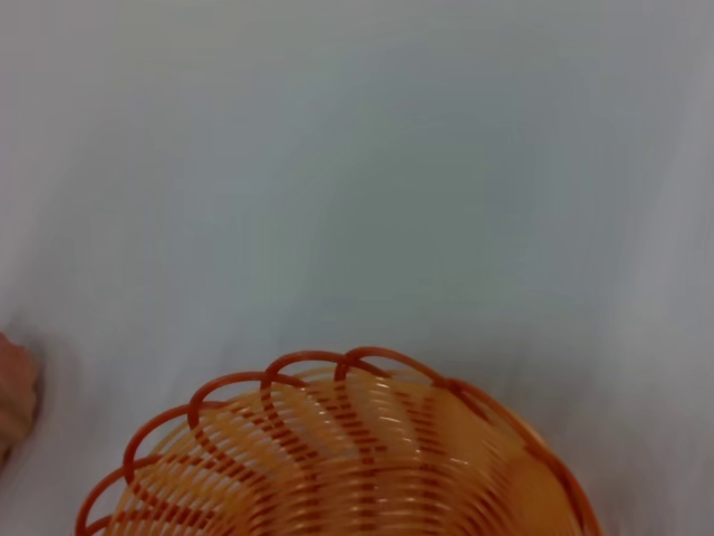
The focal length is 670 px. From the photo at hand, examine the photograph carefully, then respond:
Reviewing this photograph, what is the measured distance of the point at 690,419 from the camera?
212mm

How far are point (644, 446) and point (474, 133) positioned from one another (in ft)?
0.474

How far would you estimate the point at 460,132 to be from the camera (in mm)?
297

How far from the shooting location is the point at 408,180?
300 mm

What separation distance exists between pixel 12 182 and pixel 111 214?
0.105 m

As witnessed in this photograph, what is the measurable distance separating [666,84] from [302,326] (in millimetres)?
175

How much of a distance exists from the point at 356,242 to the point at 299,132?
7.8 cm

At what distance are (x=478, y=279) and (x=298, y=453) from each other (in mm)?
95

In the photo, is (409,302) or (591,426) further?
(409,302)

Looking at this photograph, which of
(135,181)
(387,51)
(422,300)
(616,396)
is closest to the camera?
(616,396)

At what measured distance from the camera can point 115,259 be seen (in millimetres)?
366

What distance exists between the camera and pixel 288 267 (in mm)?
311

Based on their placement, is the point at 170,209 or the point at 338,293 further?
the point at 170,209

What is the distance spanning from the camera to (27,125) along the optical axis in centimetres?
45.9

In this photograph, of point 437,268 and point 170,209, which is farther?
point 170,209

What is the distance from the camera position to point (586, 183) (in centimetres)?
26.0

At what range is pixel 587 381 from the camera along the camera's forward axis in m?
0.231

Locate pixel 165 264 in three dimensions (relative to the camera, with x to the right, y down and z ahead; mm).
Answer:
(-102, -3, 348)

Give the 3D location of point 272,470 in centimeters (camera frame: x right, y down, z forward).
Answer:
(-3.4, 7.4, 25.2)

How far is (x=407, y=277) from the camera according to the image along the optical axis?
0.281 m

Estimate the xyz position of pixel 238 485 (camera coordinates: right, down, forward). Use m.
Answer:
(-0.047, 0.081, 0.255)

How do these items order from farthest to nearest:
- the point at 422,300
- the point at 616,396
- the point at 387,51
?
the point at 387,51 > the point at 422,300 > the point at 616,396

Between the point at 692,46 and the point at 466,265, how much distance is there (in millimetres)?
120
